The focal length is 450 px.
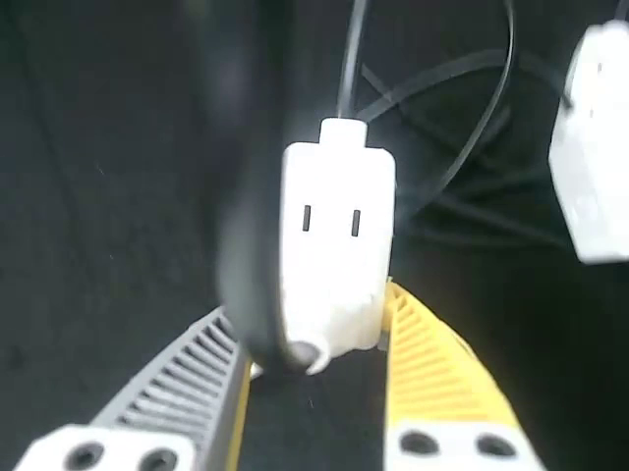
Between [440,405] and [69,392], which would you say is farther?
[69,392]

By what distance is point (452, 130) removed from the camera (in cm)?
22.4

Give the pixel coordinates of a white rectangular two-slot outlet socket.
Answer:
(334, 226)

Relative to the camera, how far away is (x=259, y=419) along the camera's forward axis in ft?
0.686

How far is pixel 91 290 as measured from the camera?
244mm

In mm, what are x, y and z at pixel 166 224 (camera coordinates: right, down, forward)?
(-75, -3, 245)

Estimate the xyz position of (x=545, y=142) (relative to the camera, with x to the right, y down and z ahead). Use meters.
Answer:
(0.115, -0.041, 0.213)

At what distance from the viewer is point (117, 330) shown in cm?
23.5

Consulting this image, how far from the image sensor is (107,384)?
0.752 feet

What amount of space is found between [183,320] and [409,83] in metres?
0.170

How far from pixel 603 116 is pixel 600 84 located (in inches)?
0.61

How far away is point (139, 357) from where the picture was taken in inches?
9.01

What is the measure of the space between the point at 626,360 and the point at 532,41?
15.6 cm

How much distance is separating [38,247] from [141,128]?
0.090 m

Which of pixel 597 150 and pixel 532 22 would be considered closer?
pixel 597 150

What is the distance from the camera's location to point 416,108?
0.758ft

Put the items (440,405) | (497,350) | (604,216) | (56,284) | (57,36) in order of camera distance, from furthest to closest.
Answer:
(57,36) → (56,284) → (497,350) → (604,216) → (440,405)

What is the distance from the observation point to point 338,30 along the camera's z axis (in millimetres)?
252
